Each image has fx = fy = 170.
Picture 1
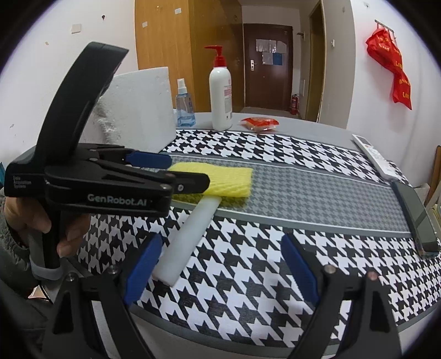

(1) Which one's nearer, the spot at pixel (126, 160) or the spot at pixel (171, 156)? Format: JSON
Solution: {"answer": "spot at pixel (126, 160)"}
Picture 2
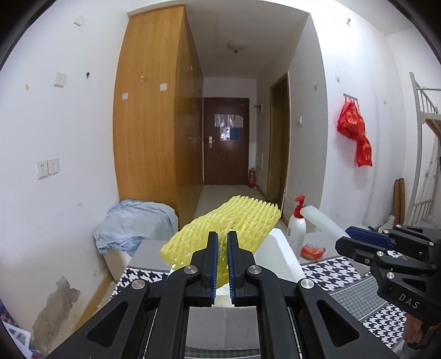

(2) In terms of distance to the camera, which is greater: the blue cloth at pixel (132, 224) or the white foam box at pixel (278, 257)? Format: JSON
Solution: {"answer": "blue cloth"}
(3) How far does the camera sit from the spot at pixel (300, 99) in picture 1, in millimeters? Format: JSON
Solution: {"answer_mm": 2820}
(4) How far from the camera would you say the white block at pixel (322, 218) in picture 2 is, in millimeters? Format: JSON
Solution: {"answer_mm": 159}
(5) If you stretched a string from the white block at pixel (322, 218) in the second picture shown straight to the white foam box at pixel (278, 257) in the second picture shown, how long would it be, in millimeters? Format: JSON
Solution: {"answer_mm": 120}
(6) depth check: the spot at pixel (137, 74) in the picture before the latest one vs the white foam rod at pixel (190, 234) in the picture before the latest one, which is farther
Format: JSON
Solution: {"answer": "spot at pixel (137, 74) in the picture before the latest one"}
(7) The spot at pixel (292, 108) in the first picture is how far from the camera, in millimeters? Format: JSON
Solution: {"answer_mm": 3046}
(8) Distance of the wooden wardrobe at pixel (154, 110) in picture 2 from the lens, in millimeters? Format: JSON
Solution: {"answer_mm": 1186}
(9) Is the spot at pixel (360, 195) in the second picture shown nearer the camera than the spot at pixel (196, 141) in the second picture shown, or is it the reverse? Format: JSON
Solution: {"answer": "spot at pixel (360, 195) in the second picture shown"}
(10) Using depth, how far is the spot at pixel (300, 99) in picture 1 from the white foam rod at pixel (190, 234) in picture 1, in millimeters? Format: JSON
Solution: {"answer_mm": 3625}
